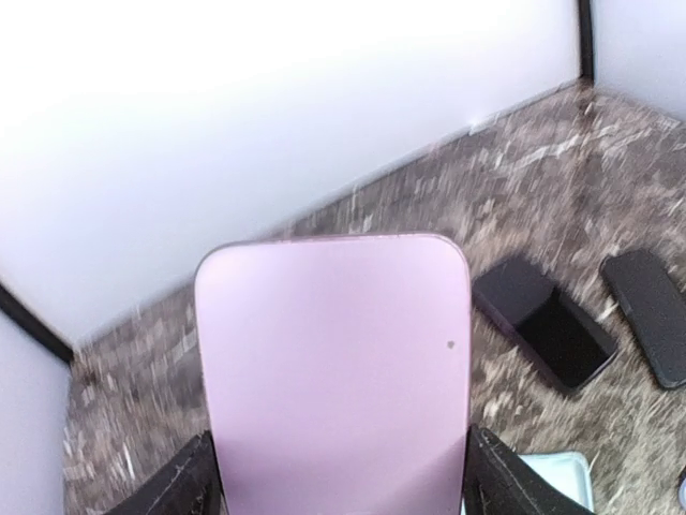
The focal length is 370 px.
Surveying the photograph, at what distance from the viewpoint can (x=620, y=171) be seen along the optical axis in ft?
1.276

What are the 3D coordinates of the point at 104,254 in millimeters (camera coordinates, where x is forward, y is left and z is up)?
(476, 343, 6)

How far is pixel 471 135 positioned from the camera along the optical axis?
55.7 cm

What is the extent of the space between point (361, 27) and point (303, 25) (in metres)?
0.083

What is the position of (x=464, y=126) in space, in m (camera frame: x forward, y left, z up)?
(0.591, -0.228, 0.233)

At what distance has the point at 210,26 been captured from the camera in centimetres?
37.4

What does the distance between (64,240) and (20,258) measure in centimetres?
8.9

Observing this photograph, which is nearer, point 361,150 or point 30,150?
point 30,150

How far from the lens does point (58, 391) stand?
0.465 metres

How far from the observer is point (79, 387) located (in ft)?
1.441

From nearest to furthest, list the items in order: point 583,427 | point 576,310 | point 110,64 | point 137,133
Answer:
point 583,427
point 576,310
point 110,64
point 137,133

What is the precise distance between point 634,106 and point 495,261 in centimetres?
48.6

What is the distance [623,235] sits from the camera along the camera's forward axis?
0.324 m

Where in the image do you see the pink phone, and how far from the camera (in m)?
[334,365], 0.084 m

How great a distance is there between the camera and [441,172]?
51.1 cm

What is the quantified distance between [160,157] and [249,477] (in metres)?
0.456

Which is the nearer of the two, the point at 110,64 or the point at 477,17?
the point at 110,64

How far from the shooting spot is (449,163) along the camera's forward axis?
1.705 ft
